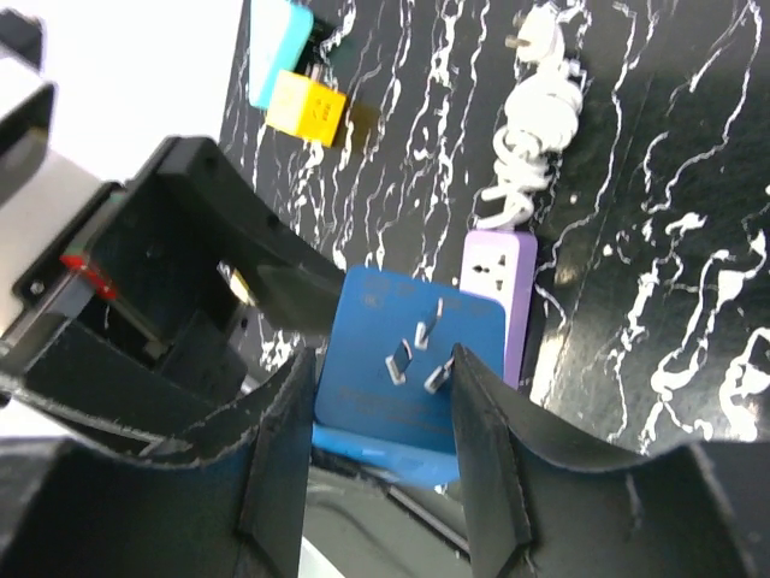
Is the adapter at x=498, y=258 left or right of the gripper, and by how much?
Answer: Roughly 8.7cm to the right.
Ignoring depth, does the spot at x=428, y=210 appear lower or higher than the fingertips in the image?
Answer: The spot at x=428, y=210 is higher in the image.
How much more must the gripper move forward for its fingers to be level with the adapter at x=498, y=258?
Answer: Approx. 17.5cm.
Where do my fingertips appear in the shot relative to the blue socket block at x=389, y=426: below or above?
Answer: In the shot, the fingertips are above the blue socket block at x=389, y=426.
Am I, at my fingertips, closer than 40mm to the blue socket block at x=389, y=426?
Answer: Yes.
